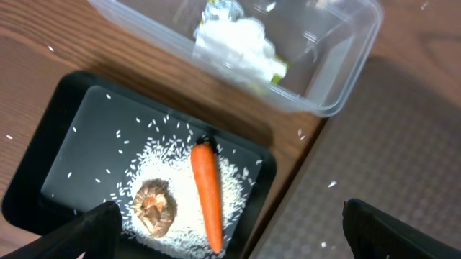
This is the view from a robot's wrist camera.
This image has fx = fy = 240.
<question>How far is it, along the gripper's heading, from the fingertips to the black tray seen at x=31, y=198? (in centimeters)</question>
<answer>I'd say 14.4cm.</answer>
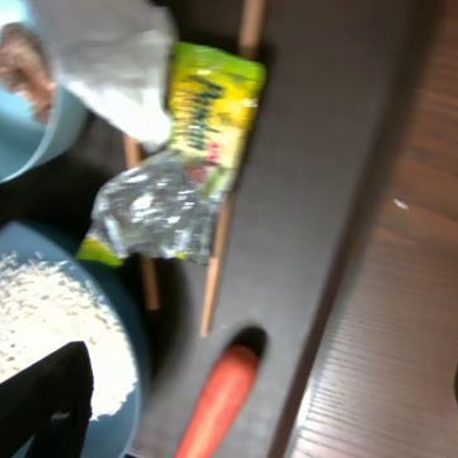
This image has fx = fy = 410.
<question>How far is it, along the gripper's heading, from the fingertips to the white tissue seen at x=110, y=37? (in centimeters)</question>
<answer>I'd say 17.2cm.</answer>
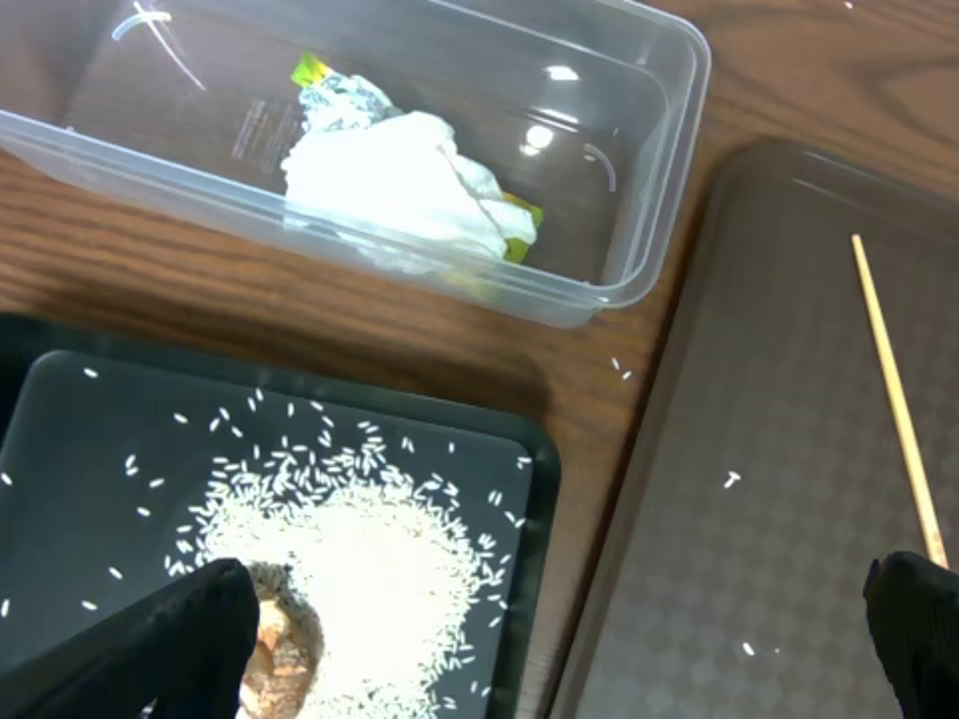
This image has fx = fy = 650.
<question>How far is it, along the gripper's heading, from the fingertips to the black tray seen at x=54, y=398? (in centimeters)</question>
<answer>I'd say 19.9cm.</answer>
